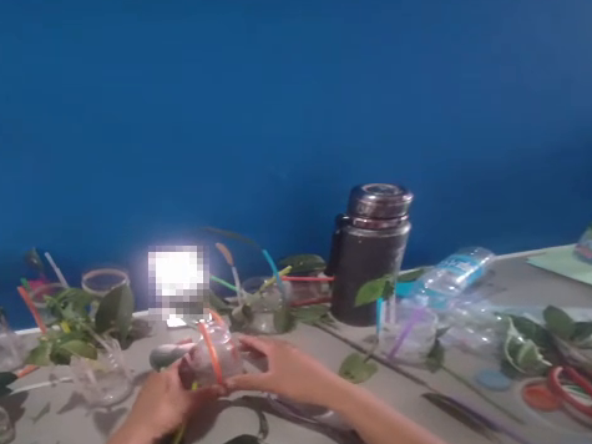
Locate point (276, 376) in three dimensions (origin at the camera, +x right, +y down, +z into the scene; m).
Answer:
(-0.019, 0.222, 0.403)

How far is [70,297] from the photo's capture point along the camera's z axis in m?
0.451

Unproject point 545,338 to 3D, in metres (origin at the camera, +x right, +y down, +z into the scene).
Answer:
(0.329, 0.216, 0.597)

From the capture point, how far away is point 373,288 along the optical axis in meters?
0.520

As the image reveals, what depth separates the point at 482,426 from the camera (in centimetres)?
43.6

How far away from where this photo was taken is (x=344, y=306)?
23.74 inches

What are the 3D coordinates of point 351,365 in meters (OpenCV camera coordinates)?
(0.072, 0.251, 0.509)

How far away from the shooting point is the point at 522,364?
1.676 feet

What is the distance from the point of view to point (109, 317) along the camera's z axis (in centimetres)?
39.3

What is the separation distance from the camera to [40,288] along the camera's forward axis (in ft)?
1.632

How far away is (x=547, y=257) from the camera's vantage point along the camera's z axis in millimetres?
842

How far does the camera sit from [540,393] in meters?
0.483
